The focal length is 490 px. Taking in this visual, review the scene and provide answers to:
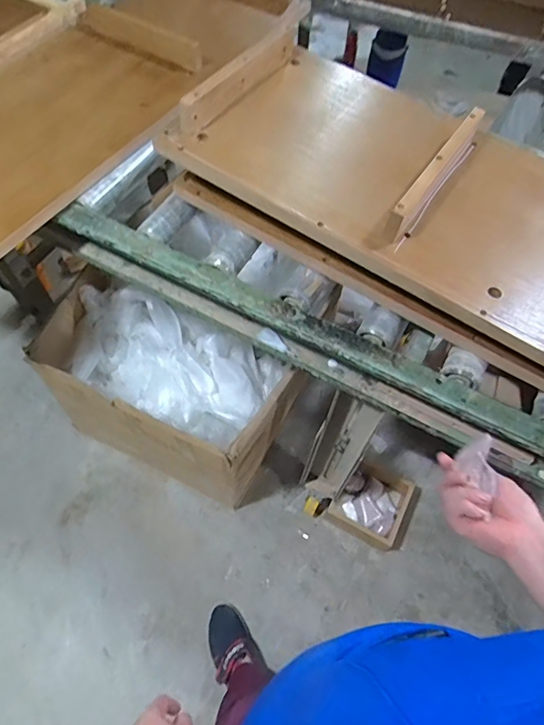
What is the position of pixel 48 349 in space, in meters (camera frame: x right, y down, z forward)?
(-0.512, -0.031, 1.111)

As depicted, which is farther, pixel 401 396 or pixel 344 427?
pixel 344 427

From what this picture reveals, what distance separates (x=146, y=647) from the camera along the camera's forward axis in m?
1.181

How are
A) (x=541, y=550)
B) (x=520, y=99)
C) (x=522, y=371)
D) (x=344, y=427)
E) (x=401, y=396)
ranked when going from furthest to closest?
(x=520, y=99)
(x=344, y=427)
(x=401, y=396)
(x=522, y=371)
(x=541, y=550)

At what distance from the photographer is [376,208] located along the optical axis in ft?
2.597

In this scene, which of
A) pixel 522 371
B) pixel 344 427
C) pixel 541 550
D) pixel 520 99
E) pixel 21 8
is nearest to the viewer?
pixel 541 550

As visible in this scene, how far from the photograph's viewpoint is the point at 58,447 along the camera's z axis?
4.672ft

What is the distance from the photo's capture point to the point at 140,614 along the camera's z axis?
1.222m

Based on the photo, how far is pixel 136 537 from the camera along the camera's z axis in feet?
4.305

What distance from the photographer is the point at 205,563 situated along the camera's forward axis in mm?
1288

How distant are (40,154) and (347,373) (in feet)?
2.427

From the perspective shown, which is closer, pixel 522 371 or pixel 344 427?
pixel 522 371

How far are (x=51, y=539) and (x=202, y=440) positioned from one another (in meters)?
0.643

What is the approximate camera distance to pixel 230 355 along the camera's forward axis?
1185 millimetres

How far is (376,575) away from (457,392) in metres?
0.744

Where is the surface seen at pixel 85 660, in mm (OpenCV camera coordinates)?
(-450, 718, 1171)

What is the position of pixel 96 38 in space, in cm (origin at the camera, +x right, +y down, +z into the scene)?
(-39.9, -73.8, 110.4)

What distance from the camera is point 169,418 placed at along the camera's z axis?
1105mm

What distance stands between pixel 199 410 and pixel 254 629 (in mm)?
569

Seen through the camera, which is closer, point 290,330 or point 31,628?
point 290,330

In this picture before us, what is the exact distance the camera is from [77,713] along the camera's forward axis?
3.684 ft

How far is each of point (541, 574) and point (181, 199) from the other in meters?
0.794

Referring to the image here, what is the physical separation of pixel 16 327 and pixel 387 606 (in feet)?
4.813
